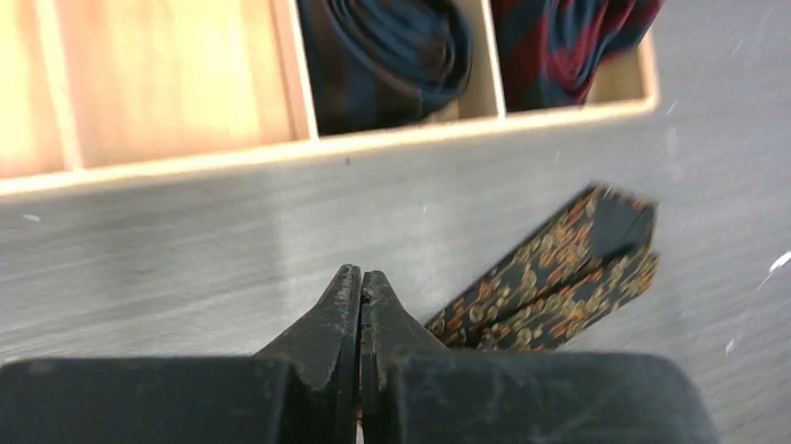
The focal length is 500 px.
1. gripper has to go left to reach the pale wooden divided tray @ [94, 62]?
yes
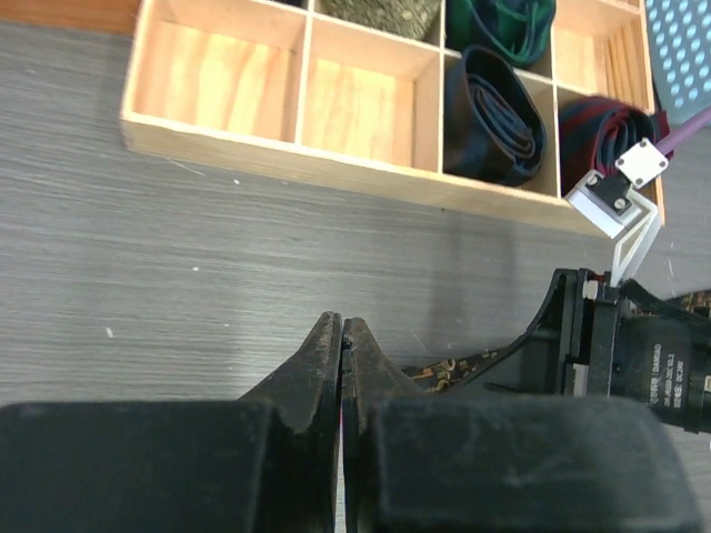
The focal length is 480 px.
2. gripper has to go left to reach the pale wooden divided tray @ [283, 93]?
yes
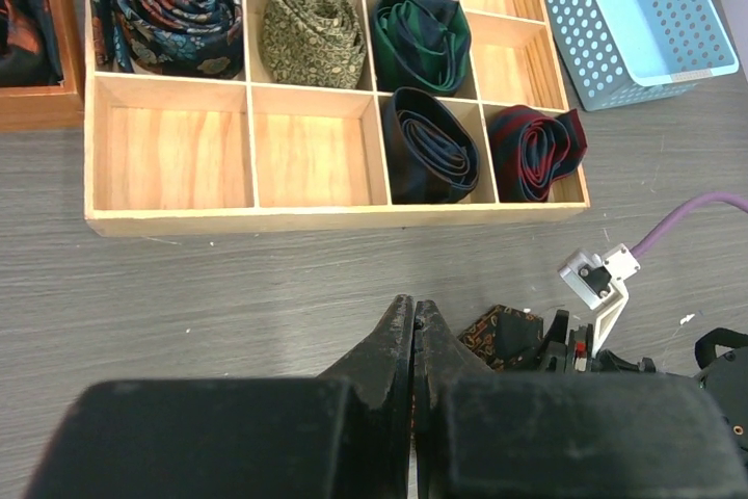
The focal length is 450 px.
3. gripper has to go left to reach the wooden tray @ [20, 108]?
yes
